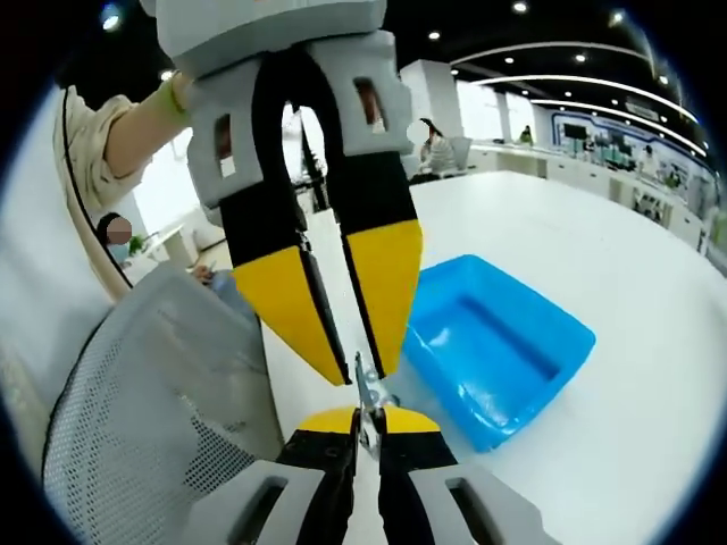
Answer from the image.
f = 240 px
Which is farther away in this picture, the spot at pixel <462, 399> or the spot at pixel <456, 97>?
I think the spot at pixel <456, 97>.
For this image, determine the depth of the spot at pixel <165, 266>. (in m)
About 0.199 metres.
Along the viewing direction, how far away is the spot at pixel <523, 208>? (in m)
Around 0.486 metres.
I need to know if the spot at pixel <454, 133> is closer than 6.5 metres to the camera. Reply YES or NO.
YES
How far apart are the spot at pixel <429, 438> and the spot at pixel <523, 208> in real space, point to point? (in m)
Roughly 0.617 metres.
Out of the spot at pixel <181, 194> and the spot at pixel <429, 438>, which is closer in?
The closer one is the spot at pixel <429, 438>.
